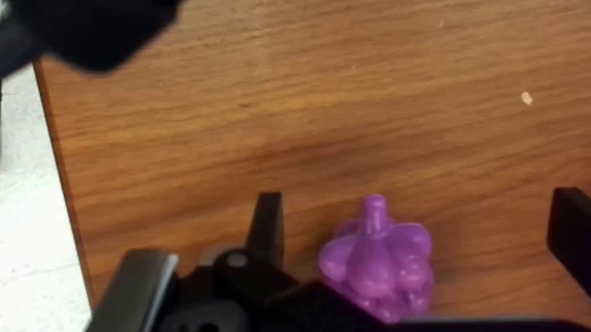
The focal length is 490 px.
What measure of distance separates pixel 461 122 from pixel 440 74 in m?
0.022

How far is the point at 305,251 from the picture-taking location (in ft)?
0.648

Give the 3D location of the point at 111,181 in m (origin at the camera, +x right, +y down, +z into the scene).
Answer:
(-0.068, 0.006, 0.190)

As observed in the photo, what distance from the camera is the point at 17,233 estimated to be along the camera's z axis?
0.901m

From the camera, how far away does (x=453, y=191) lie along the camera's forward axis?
19.8 cm

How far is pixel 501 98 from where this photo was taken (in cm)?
19.5

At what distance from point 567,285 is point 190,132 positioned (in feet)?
0.557

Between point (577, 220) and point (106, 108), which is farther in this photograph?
point (106, 108)

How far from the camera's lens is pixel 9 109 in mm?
877

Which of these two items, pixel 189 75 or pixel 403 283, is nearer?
pixel 403 283

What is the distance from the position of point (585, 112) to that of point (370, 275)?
0.119 m

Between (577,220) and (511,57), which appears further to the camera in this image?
(511,57)

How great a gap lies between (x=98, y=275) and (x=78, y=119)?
0.059m

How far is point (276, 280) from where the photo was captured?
4.22 inches

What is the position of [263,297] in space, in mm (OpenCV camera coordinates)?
(-6, 26, 99)

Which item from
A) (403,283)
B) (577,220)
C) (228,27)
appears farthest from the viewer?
(228,27)

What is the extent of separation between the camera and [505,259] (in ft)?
0.664

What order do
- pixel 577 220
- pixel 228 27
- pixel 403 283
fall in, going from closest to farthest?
pixel 577 220 → pixel 403 283 → pixel 228 27

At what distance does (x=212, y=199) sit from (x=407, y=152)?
79 mm

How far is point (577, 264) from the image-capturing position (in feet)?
0.456

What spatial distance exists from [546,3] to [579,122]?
0.051 m

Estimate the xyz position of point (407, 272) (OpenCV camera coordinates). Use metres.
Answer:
(0.037, 0.035, 0.161)

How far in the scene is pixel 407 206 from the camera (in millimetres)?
198
